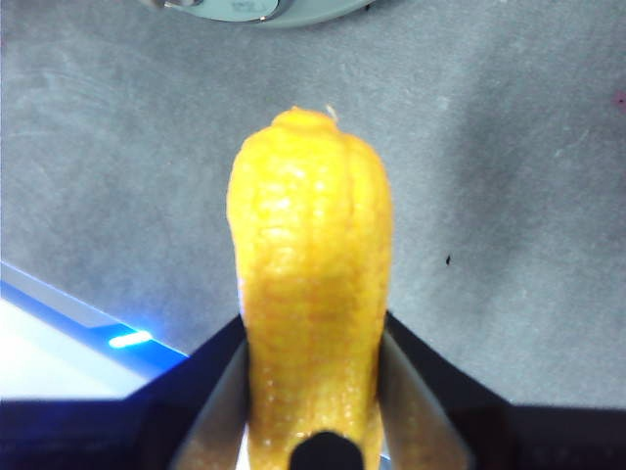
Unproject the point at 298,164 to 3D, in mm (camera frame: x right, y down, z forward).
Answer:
(-5, -15, 96)

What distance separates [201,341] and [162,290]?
0.04 m

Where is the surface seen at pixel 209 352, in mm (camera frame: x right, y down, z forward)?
(-25, 26, 98)

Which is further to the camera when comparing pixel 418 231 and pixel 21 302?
pixel 21 302

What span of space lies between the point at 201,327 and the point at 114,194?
0.364 ft

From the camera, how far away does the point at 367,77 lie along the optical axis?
0.918 ft

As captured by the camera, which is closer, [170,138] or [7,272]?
[170,138]

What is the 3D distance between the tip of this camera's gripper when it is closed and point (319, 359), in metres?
0.03

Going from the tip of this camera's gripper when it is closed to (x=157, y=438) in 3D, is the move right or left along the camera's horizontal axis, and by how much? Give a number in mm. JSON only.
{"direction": "left", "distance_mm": 23}

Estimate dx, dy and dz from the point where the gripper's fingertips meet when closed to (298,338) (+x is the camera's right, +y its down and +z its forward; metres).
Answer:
(-0.005, -0.002, -0.034)

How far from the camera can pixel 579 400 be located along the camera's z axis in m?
0.26

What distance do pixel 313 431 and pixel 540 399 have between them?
213 millimetres

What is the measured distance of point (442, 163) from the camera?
0.27m

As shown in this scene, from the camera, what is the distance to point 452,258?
27.1 centimetres

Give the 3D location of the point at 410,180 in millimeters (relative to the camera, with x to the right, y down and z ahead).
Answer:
(56, -33, 276)

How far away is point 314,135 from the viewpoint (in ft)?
0.33

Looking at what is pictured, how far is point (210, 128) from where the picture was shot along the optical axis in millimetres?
298

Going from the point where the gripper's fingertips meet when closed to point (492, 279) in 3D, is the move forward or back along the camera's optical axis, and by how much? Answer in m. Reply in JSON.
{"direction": "forward", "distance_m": 0.134}

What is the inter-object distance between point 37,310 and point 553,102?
0.37 m

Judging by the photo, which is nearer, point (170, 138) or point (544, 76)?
point (544, 76)

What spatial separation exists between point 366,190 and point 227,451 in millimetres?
65

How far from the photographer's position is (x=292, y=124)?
0.10 meters

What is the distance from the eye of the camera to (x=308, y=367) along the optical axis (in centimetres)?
10.1

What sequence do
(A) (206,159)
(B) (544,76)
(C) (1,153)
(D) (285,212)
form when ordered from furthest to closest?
1. (C) (1,153)
2. (A) (206,159)
3. (B) (544,76)
4. (D) (285,212)

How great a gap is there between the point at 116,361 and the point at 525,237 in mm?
285

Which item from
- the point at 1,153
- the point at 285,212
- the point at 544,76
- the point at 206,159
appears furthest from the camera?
the point at 1,153

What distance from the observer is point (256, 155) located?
0.10 m
